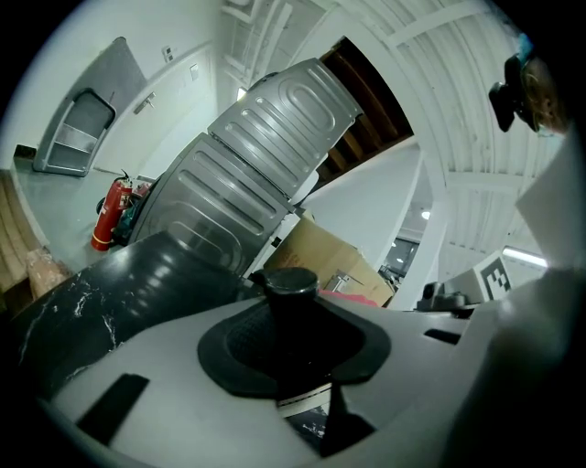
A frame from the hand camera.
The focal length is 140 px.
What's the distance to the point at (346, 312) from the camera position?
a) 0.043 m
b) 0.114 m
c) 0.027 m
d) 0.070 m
d)
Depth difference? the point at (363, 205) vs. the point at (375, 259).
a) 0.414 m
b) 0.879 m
a)
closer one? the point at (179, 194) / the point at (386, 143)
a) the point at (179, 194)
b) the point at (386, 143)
a)
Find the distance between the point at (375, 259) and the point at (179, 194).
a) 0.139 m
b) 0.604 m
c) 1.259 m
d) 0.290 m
c)
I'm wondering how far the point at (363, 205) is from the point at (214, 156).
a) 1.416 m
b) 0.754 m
a)
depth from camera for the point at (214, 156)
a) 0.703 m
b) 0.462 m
b)
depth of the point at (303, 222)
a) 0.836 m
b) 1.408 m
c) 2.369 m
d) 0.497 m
a)
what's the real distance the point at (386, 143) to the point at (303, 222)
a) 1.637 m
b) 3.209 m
a)
